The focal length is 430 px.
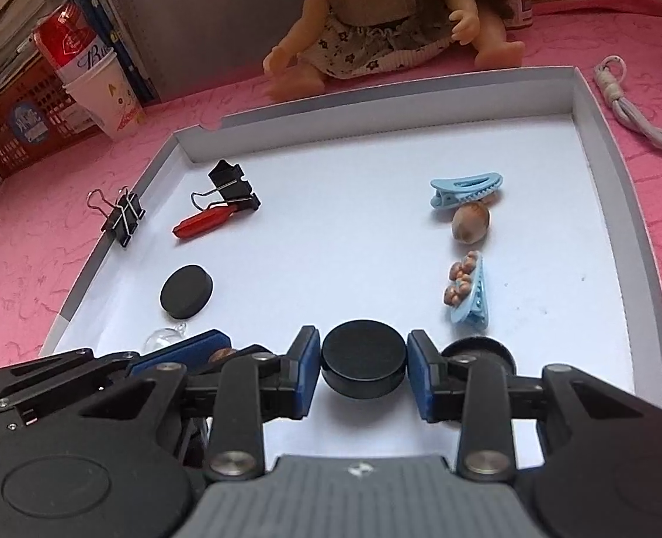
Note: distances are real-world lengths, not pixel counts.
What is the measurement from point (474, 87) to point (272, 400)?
0.736 feet

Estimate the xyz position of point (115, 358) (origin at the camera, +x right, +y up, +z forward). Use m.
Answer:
(-0.095, -0.041, 0.173)

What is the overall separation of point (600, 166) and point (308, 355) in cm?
17.5

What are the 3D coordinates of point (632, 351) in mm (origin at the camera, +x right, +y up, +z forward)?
(119, -36, 141)

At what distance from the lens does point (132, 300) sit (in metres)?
0.266

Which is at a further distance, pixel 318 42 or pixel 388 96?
pixel 318 42

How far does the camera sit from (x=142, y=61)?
0.451 meters

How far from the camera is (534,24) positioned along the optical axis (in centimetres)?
31.9

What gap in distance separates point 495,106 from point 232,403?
24.3cm

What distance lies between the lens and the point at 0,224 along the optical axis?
0.494 meters

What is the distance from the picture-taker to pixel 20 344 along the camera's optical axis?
29.7 centimetres

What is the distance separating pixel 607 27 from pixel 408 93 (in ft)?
0.717

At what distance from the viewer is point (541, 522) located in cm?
4.5

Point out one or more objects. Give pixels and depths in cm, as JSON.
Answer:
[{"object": "black puck", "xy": [364, 365], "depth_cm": 14.5}, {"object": "white shallow tray", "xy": [625, 190], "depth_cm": 15.5}, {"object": "brown nut", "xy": [471, 221], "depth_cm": 19.7}]

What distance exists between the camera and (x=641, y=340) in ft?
0.437

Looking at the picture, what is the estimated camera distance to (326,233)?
0.803ft

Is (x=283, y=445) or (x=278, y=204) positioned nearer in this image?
(x=283, y=445)

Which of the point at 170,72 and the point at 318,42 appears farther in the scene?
the point at 170,72
